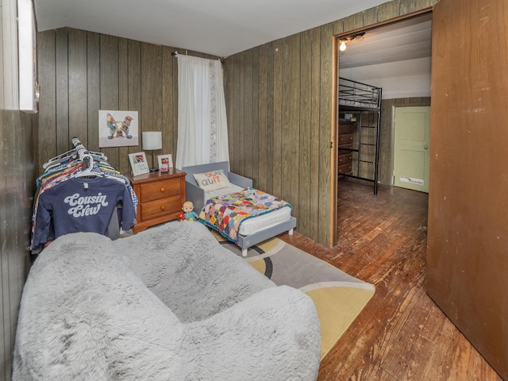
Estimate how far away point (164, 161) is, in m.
3.865
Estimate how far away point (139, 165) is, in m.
3.594
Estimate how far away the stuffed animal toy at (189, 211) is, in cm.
356.6
